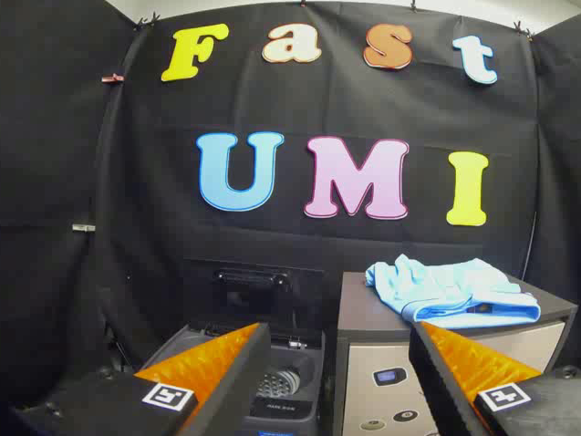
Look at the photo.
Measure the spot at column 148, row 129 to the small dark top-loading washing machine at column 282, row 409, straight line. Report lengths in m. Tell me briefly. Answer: Around 1.178 m.
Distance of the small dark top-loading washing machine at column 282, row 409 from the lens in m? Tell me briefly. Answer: 0.442 m from the camera.
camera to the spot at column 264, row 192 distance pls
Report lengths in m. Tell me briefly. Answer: Approximately 1.023 m.
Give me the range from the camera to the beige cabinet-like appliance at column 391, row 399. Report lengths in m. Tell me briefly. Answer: Depth: 0.366 m.
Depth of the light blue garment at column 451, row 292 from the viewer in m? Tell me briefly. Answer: 0.396 m, roughly.
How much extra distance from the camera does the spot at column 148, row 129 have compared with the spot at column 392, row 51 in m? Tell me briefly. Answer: Depth difference is 0.151 m.
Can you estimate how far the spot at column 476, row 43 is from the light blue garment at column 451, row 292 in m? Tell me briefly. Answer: They're about 1.199 m apart.
